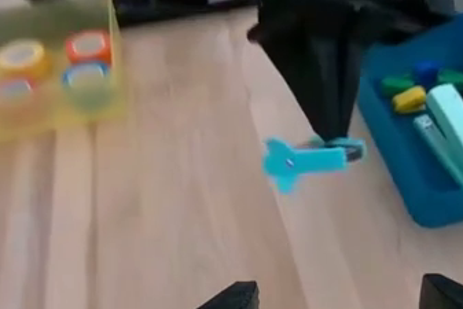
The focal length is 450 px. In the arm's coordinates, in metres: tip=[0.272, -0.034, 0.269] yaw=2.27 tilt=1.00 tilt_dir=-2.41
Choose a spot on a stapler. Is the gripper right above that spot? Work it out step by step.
Stapler: pixel (456, 129)
Going straight down, the gripper lands: below the image
Error right in the image ≈ 0.142 m
Error up in the image ≈ 0.292 m
Image right, in the arm's axes = (cos(yaw), sin(yaw)) = (cos(2.27), sin(2.27)) = (-0.644, 0.765)
Image up, in the arm's axes = (-sin(yaw), cos(yaw)) = (-0.765, -0.644)
Move = error right · image right + error up · image up = 0.142 · (-0.644, 0.765) + 0.292 · (-0.765, -0.644) = (-0.315, -0.079) m
Target = tip + move = (0.272, -0.034) + (-0.315, -0.079) = (-0.043, -0.113) m
Distance to move = √((-0.315)² + (-0.079)²) = 0.325 m
Lined up (within 0.02 m)? 0.325 ≥ 0.02, so no
